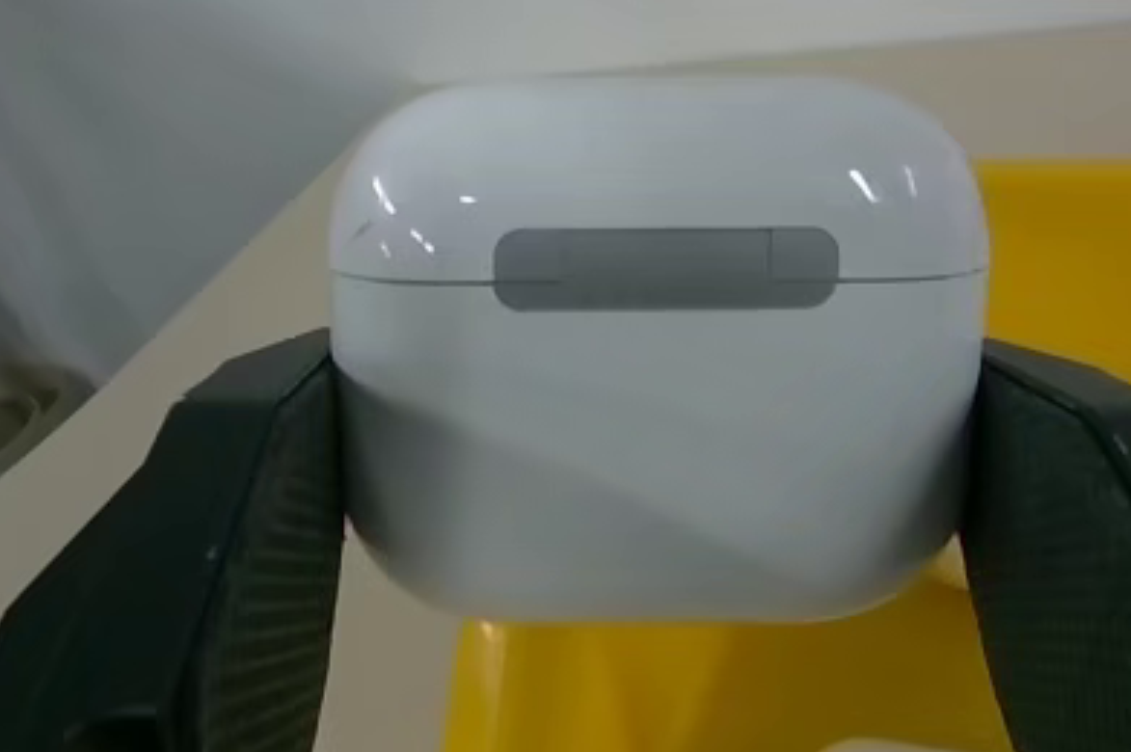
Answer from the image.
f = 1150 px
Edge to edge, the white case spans 5.0 cm.
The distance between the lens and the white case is 8.6 cm.
